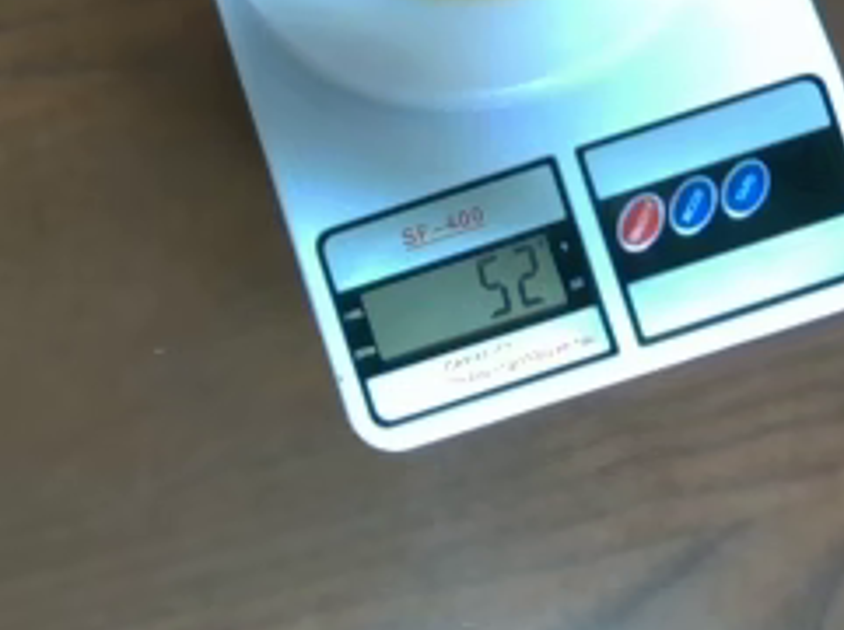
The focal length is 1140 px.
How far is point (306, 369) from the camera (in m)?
0.32
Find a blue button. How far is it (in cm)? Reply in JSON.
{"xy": [747, 180], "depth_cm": 30.0}
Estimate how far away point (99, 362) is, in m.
0.33
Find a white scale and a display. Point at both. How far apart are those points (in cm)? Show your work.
White scale: pixel (583, 197), depth ≈ 30.2 cm
Display: pixel (488, 288), depth ≈ 30.5 cm
Gap in the image plane ≈ 3.5 cm
Depth gap = 30.5 − 30.2 = 0.3 cm
Distance = √(gap in the image plane² + depth gap²) = √(3.5² + 0.3²) = 3.5 cm
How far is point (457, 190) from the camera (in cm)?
30.6
